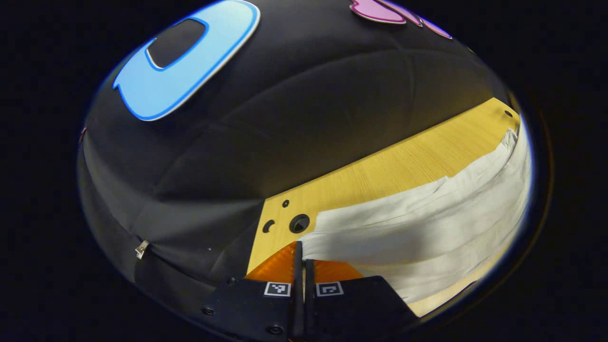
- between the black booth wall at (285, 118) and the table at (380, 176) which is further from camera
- The table.
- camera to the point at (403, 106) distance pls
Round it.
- 8 in.
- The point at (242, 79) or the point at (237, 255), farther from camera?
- The point at (237, 255).
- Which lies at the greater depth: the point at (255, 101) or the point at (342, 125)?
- The point at (342, 125).
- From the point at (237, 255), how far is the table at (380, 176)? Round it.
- 22 in.
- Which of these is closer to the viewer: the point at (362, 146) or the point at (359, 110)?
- The point at (359, 110).
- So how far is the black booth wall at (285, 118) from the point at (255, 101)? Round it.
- 2 in.
